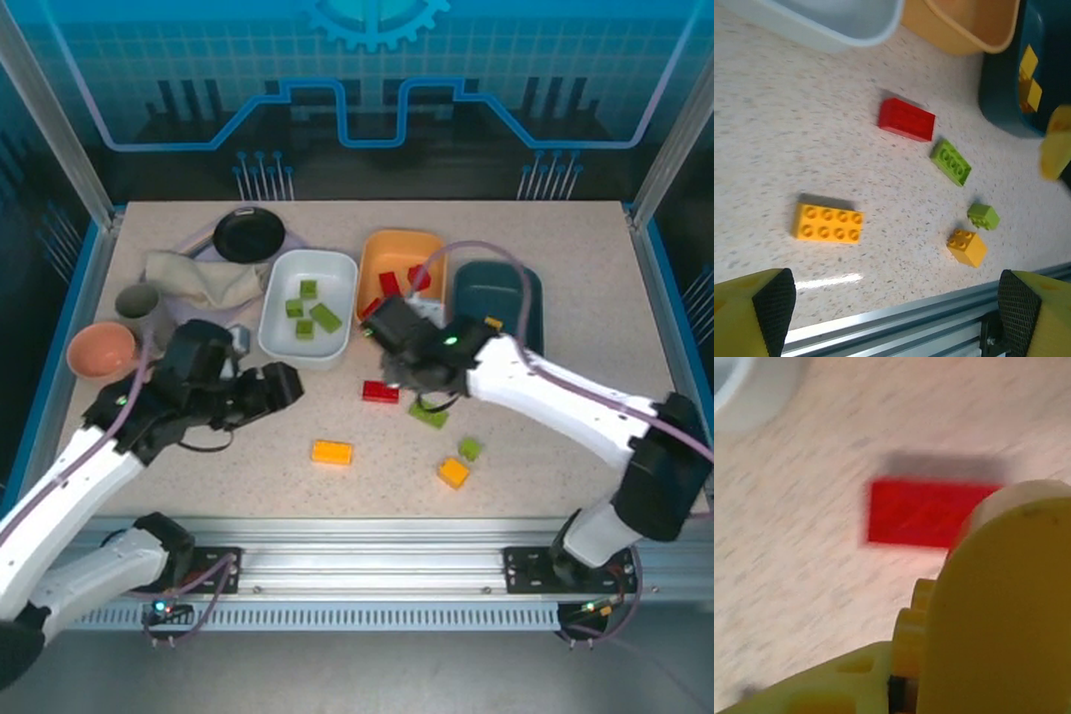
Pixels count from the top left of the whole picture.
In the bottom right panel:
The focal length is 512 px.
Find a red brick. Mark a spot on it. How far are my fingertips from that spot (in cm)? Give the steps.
Where the fingertips would meet: at (971, 670), depth ≈ 9.3 cm
Red brick: at (922, 513), depth ≈ 23.3 cm
Ahead = object depth − fingertip depth = 23.3 − 9.3 = 14.0 cm
Right of the fingertips ≈ -2.0 cm
Down from the fingertips ≈ -2.0 cm
Distance = √(ahead² + right² + down²) = √(14.0² + (-2.0)² + (-2.0)²) = 14.3 cm
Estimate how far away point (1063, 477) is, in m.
0.245
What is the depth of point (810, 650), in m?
0.260
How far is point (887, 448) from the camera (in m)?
0.260
